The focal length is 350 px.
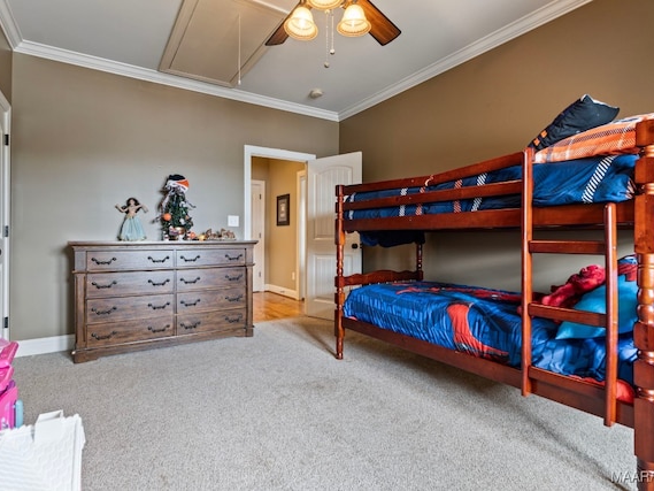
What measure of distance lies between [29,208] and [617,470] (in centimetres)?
416

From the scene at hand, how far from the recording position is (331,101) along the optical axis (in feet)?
13.6

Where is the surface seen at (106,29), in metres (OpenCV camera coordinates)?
(-1.72, -1.69, 2.64)

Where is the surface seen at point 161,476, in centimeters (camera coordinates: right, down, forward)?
(-67, 94, 138)

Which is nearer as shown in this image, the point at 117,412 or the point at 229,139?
the point at 117,412

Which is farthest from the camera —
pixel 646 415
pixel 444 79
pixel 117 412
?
pixel 444 79

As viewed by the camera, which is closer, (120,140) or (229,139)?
(120,140)

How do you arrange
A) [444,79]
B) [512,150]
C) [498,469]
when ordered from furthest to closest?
[444,79] > [512,150] > [498,469]

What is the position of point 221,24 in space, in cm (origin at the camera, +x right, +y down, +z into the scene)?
(-78, -161, 250)

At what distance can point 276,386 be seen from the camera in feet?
7.38

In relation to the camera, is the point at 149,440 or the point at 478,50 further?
the point at 478,50

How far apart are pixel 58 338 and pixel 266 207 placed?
12.8ft

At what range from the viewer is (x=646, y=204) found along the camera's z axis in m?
1.24

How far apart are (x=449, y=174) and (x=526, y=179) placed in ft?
1.56

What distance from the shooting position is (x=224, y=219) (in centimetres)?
379

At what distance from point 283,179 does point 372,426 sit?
472cm

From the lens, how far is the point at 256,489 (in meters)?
1.33

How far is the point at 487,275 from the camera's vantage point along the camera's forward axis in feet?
9.58

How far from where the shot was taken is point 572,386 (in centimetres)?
142

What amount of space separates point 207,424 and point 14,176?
2684mm

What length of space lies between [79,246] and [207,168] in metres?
1.49

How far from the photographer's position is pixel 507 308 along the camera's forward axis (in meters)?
1.87

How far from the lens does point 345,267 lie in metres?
4.09
